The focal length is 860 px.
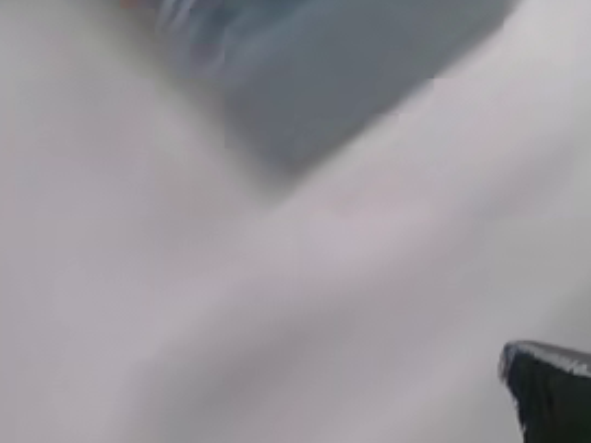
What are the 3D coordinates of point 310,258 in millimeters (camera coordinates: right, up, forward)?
(3, -8, 188)

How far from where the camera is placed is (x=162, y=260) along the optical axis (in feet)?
0.649

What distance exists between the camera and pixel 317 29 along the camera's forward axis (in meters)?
0.183

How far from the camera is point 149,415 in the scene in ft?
0.578

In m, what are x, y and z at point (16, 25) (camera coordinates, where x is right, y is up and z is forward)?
(-0.086, 0.060, 0.260)

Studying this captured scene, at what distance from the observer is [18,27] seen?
26.0 cm

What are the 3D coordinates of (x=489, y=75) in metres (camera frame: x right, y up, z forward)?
(0.042, 0.031, 0.201)

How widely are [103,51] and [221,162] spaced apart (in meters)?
0.060

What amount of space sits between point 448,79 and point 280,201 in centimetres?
4.6

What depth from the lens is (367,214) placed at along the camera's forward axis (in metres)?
0.190

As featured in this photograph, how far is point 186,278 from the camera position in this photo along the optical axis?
19.4cm

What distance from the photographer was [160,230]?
20.3 centimetres

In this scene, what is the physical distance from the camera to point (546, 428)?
9.7 centimetres

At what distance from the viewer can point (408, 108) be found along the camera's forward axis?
203 mm

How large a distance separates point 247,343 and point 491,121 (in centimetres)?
7.0

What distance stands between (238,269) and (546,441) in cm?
10.3
